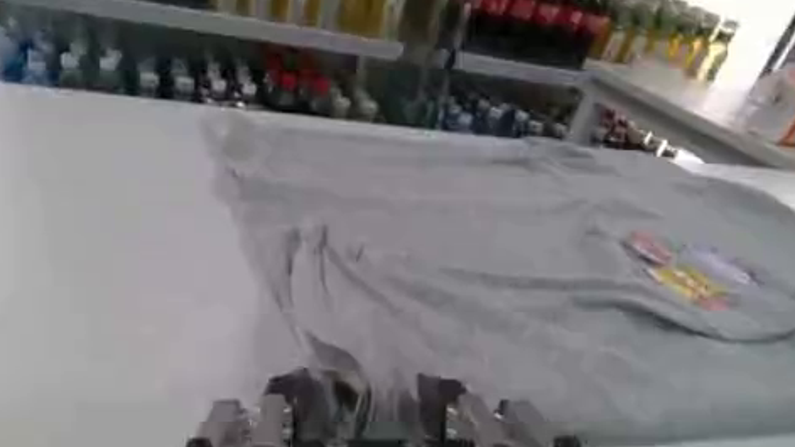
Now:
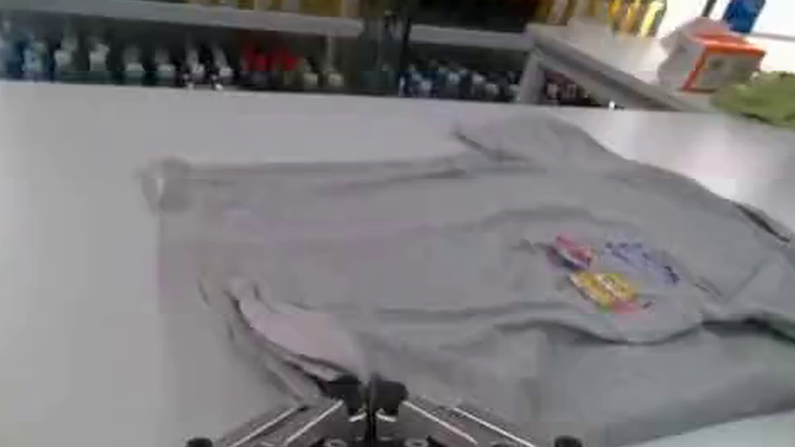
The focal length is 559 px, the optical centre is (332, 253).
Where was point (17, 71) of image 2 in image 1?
[16, 74]
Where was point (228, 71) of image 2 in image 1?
[252, 89]
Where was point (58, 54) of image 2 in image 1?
[65, 58]
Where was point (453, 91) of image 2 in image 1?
[494, 128]
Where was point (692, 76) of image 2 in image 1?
[792, 129]
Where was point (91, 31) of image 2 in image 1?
[104, 34]
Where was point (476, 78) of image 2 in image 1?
[520, 115]
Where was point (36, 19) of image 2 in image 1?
[44, 17]
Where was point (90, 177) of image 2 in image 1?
[68, 228]
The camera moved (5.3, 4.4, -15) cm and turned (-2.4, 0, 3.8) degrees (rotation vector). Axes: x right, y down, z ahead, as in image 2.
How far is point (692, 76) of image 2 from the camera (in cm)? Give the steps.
Same point in image 1: (792, 129)
Lens distortion: small
Corrected for the turn = (792, 129) rotated by (2.4, 0, -3.8) degrees = (787, 73)
Disparity in x = 787 - 692 = 95 px
Pixels from centre = 787 - 332 = 455 px
Depth = (focal length × move right - pixels from centre × move ahead) / disparity = (559 × 5.3 - 455 × (-15)) / 95 = (2962.7 - (-6825)) / 95 = 9787.7 / 95 = 103.0 cm
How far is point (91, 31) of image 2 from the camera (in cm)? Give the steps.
Same point in image 1: (104, 34)
Lens distortion: small
Corrected for the turn = (104, 34) rotated by (2.4, 0, -3.8) degrees = (85, 23)
Disparity in y = 23 - 31 = -8 px, too small to triangulate
Estimated depth ≈ 138.8 cm
